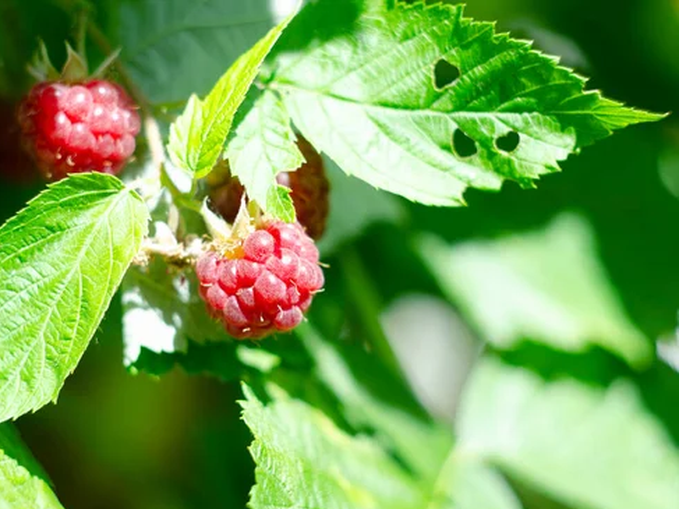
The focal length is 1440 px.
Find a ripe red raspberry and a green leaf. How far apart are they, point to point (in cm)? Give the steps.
Ripe red raspberry: at (262, 280), depth ≈ 20.9 cm
Green leaf: at (48, 293), depth ≈ 20.4 cm
Difference across the image ≈ 3.0 cm
Depth difference = 20.9 − 20.4 = 0.5 cm
Total distance = √(difference across the image² + depth difference²) = √(3.0² + 0.5²) = 3.0 cm
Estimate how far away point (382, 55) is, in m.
0.228
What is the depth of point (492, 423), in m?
0.312
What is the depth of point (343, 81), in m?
0.229
